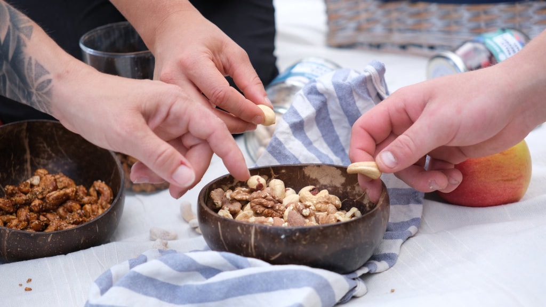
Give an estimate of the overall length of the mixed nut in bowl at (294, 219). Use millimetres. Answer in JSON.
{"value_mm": 133}

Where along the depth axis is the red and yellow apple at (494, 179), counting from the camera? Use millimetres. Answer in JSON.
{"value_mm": 605}

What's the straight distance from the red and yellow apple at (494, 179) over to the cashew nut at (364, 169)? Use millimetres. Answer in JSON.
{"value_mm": 130}

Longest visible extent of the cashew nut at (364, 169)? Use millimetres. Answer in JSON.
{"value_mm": 24}

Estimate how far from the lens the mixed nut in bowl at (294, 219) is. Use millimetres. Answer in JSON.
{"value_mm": 538}

